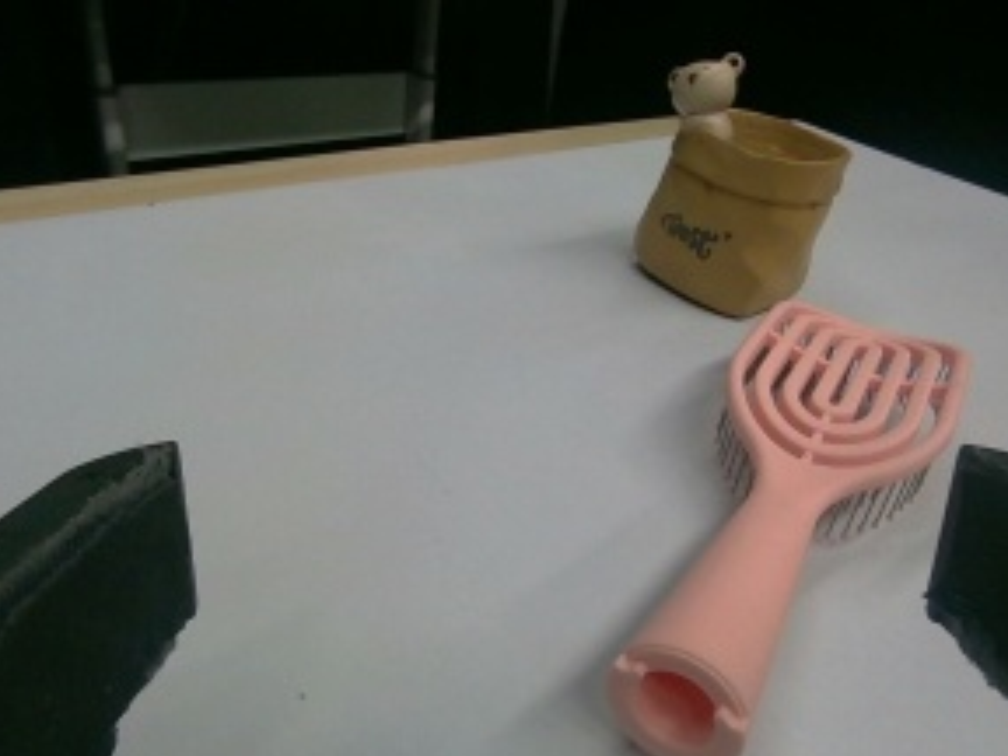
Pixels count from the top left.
Test: the small tan cup located at column 747, row 187 width greater than 200mm? (yes/no)
Answer:
No.
Work out how far the small tan cup located at column 747, row 187 is from the camera's viewpoint. Use mm.
Answer:
330mm.
Looking at this photo, what's the depth of the brush handle located at column 687, row 677, in mm?
Answer:
158mm.
